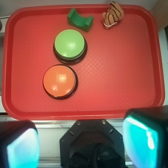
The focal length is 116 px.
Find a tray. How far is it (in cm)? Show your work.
Location: (122, 87)
Edges: (3, 63), (161, 60)
Size in pixels = √((161 − 3)² + (63 − 60)²) = 158 px
Physical size ≈ 40.5 cm
Distance from the camera = focal length × physical size ÷ size in pixels = 116 × 40.5 ÷ 158 = 29.7 cm
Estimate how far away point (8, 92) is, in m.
0.280
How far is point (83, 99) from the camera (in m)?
0.290
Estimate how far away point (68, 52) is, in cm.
26.3
